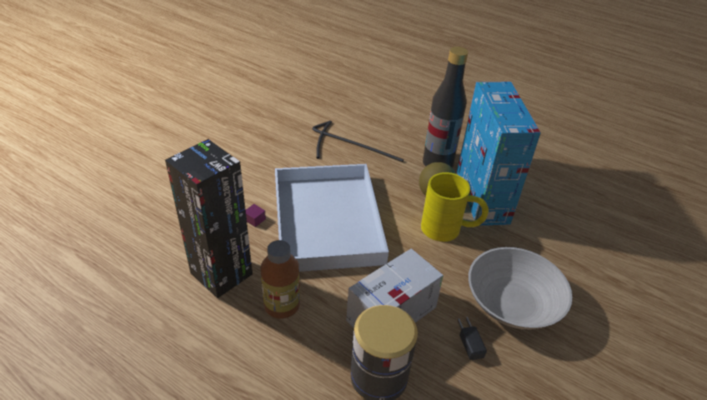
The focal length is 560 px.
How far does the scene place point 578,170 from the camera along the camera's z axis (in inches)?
42.33

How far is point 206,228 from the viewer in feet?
2.35

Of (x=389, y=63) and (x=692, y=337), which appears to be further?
(x=389, y=63)

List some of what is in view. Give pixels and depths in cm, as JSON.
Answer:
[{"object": "tray", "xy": [330, 217], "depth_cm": 94.3}, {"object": "bottle", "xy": [280, 281], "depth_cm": 73.5}]

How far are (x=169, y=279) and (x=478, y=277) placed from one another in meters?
0.46

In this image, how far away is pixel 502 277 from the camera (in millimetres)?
857

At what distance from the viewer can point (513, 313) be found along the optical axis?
810 mm

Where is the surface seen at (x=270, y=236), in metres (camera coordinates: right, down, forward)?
(-0.134, 0.059, 0.907)

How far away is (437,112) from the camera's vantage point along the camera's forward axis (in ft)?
3.20

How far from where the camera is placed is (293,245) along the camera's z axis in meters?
0.89

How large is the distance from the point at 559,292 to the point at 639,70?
0.84m

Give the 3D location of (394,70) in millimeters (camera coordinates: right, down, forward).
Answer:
(98, -307, 1328)

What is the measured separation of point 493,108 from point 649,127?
53.0 centimetres

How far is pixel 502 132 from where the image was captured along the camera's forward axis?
82.2 cm

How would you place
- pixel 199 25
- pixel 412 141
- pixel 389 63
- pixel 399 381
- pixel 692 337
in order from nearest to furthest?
pixel 399 381
pixel 692 337
pixel 412 141
pixel 389 63
pixel 199 25

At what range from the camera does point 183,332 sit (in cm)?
76.5

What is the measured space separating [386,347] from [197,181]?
0.965 ft

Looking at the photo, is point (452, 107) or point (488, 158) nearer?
point (488, 158)
